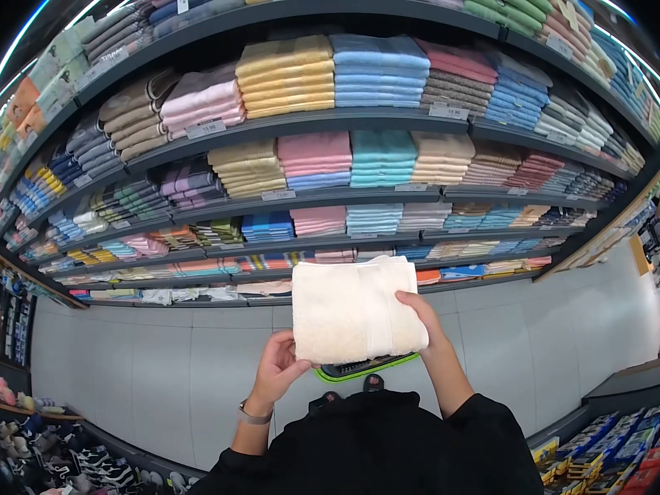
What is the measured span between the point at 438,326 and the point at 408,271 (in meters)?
0.104

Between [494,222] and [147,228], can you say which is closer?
[147,228]

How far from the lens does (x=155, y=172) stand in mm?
661

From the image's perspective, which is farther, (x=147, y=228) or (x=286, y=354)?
(x=147, y=228)

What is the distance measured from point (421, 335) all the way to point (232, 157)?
0.586 meters

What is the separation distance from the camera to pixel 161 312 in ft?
5.460

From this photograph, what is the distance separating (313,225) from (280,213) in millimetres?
133

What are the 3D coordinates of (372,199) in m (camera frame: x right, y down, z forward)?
(0.135, -0.153, 0.792)

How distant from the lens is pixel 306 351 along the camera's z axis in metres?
0.320

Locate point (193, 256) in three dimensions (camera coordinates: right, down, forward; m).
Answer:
(-0.600, 0.032, 1.000)

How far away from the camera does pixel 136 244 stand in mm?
886

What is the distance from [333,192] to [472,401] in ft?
2.165

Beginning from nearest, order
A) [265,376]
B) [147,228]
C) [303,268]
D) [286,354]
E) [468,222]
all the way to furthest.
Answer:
[265,376]
[286,354]
[303,268]
[147,228]
[468,222]

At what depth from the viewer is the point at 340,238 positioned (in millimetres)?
1005

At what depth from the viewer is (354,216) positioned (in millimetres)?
852

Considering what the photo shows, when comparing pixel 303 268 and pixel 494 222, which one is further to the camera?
pixel 494 222

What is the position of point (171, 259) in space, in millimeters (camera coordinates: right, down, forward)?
(-747, 45, 1022)

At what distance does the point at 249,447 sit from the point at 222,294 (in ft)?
4.105

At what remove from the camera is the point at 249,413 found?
32.0 centimetres

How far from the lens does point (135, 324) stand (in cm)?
161.6

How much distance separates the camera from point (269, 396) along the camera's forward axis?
0.317m

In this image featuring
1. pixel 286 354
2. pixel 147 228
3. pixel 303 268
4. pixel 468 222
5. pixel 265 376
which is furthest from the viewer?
pixel 468 222

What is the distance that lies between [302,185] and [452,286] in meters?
1.185
